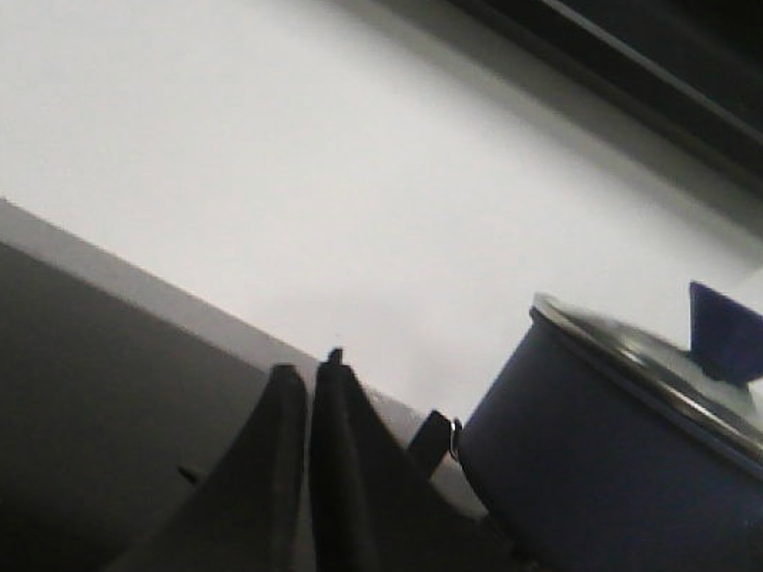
(1) left shift needed to align gripper with the blue cone knob at pixel column 729, row 344?
Solution: Nope
(2) tool tip to the pot at pixel column 615, row 444, distance please
Solution: Approximately 21.0 cm
(3) Would the gripper still be short of the blue cone knob at pixel column 729, row 344 after advancing 42 cm in the direction it points?
Solution: Nope
